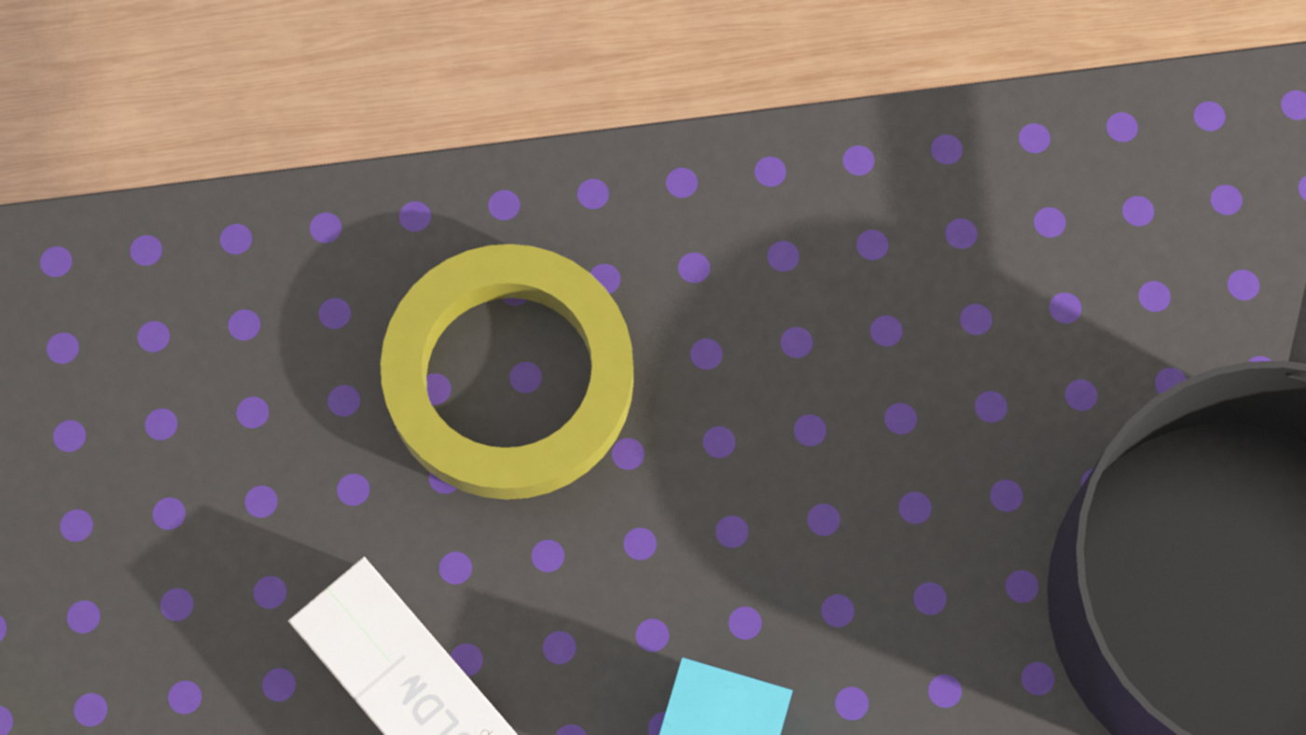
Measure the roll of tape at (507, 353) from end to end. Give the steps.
Real span ≈ 11.6 cm
Edges: (507, 244), (507, 498)
Span in pixels = 498 - 244 = 254 px
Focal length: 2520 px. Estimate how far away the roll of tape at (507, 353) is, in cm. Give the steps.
Depth = focal length * real span / span in pixels = 2520 * 11.6 / 254 = 115.1 cm
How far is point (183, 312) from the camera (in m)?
1.15
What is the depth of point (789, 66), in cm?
211.0
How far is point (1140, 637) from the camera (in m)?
1.11
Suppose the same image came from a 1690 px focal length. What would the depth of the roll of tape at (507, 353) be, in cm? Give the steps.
Depth = focal length * real span / span in pixels = 1690 * 11.6 / 254 = 77.2 cm
